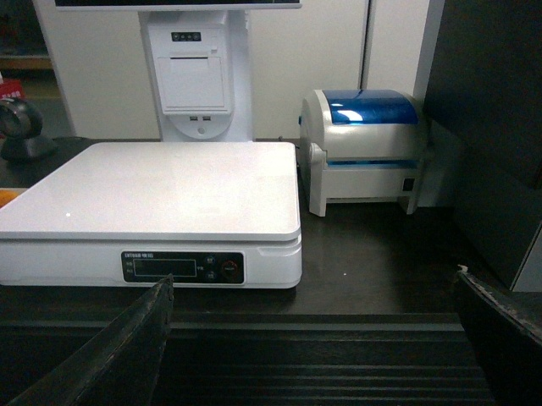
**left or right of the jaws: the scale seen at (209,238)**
Left.

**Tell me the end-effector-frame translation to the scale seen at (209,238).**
0.083 m left, 0.134 m down and 0.215 m forward.

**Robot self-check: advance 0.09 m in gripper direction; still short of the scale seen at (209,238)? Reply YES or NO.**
YES.

